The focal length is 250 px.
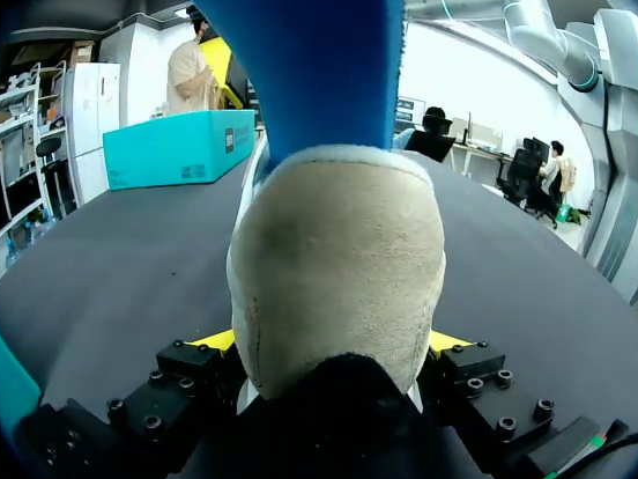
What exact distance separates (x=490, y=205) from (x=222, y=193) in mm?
512

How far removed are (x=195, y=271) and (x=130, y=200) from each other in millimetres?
307

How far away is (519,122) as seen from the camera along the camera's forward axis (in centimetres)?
264.5

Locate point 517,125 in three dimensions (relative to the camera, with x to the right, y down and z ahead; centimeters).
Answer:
(321.0, -187.2, 267.8)

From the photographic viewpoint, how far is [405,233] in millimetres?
61

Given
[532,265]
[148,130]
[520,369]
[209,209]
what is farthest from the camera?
[148,130]

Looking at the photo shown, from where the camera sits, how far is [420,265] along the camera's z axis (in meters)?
0.064

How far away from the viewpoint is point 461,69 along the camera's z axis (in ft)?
7.854

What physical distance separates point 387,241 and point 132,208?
0.423m

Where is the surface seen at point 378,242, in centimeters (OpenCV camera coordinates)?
(1.5, 0.1, 6.1)

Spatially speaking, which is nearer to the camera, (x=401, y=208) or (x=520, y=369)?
(x=401, y=208)

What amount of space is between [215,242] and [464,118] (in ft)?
12.182

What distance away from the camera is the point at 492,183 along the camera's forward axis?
2975mm

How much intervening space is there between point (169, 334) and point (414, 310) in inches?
5.99

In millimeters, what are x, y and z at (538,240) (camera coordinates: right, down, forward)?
(359, 2, 282)

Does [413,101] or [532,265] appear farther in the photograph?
[413,101]

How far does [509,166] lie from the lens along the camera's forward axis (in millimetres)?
2648

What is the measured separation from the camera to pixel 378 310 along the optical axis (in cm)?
6.3

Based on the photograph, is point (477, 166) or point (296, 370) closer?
point (296, 370)

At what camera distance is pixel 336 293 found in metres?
0.062

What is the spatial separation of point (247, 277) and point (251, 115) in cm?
71.3

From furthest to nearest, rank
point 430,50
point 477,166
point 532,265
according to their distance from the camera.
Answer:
point 477,166 > point 430,50 > point 532,265

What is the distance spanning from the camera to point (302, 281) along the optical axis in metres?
0.063
